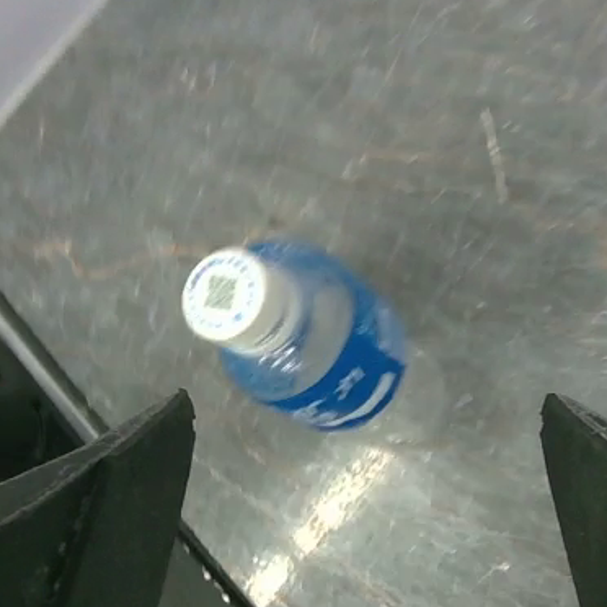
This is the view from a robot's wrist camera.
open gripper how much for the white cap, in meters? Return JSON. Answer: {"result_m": 0.034}
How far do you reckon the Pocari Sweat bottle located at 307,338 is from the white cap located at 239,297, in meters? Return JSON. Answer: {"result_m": 0.030}
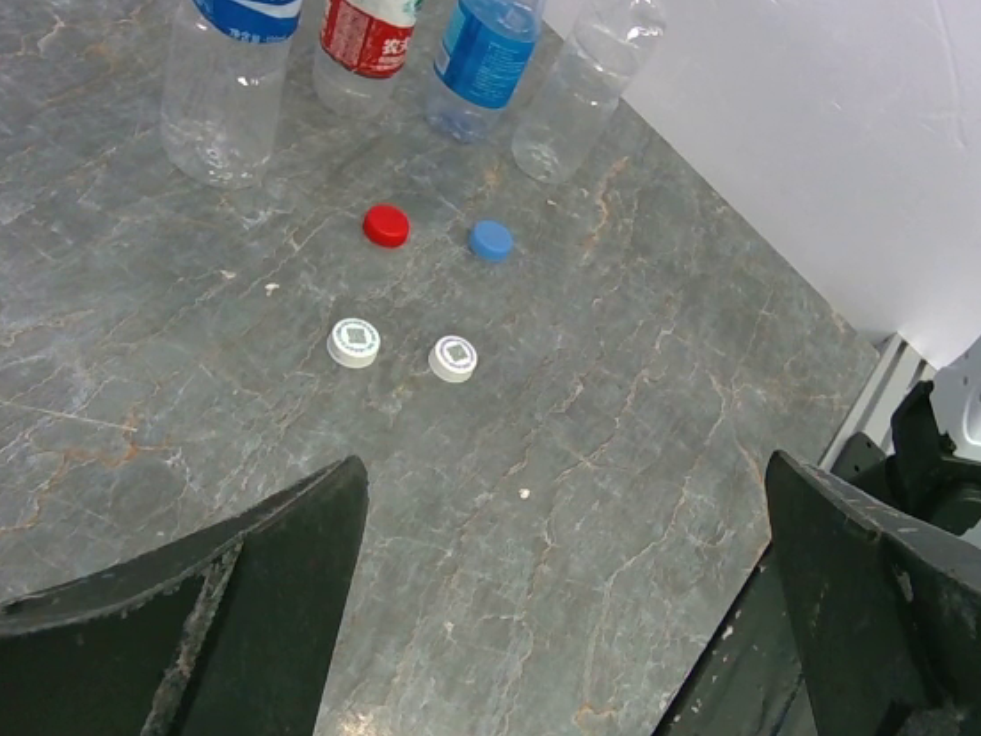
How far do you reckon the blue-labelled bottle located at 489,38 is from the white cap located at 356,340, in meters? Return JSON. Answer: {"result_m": 0.259}
